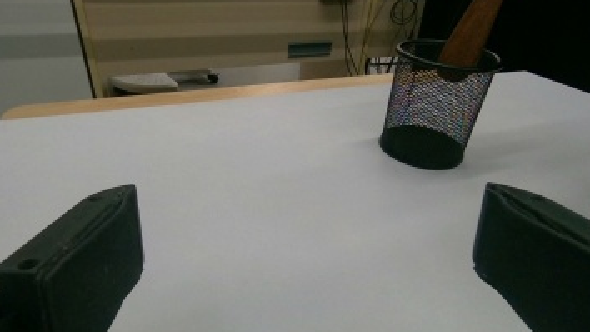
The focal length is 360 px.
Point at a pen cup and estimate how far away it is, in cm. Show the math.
Location: (439, 90)
Edge pixels: (425, 166), (446, 65)
Apparent span = sqrt((446 - 425)^2 + (166 - 65)^2) = 103 px
Real span ≈ 9.3 cm
Distance from the camera = focal length * real span / apparent span = 360 * 9.3 / 103 = 32.5 cm
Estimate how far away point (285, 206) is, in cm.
28.1
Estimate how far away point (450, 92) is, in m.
0.299
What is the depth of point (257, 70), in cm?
204.6
